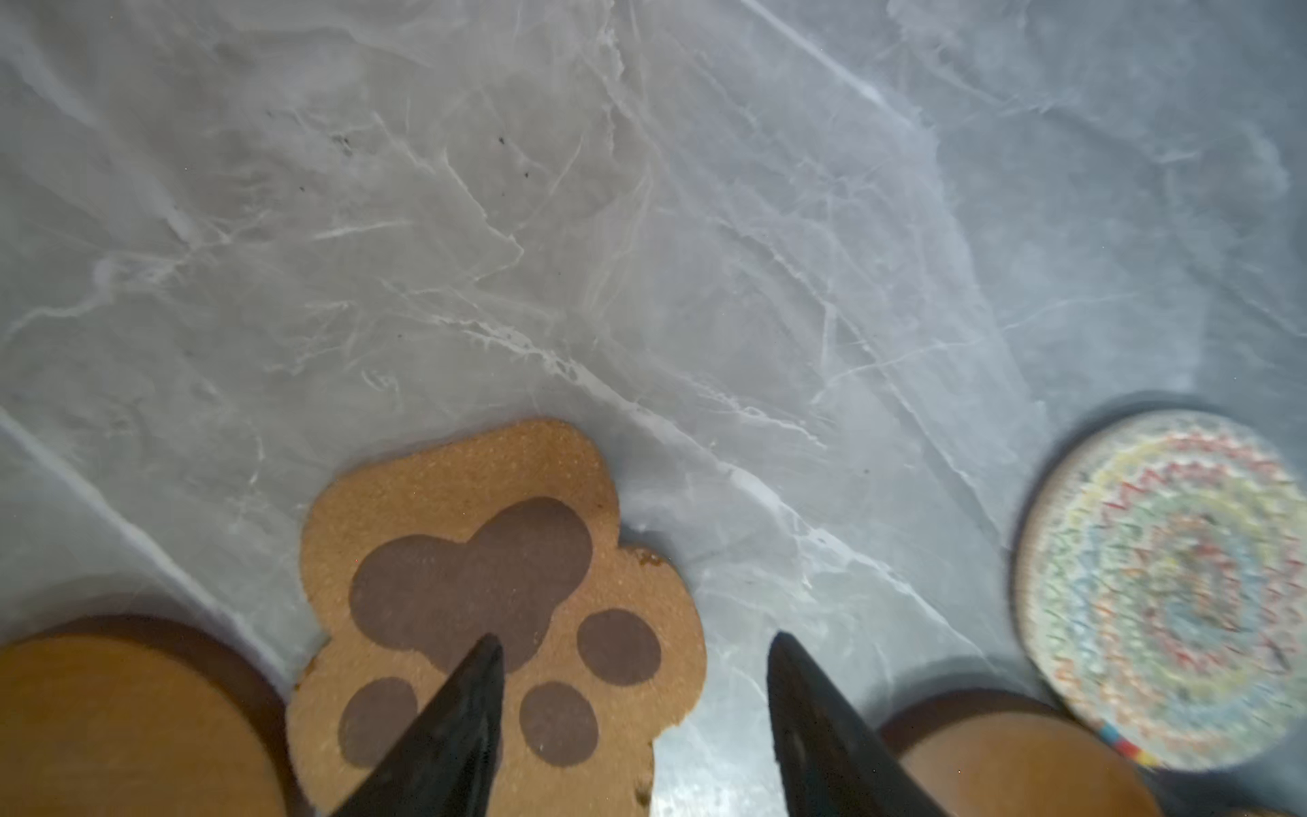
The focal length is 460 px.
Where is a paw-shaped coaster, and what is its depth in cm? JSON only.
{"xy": [460, 542], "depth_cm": 13.1}
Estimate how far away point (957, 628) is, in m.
0.14
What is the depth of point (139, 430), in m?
0.13
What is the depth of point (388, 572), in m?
0.13
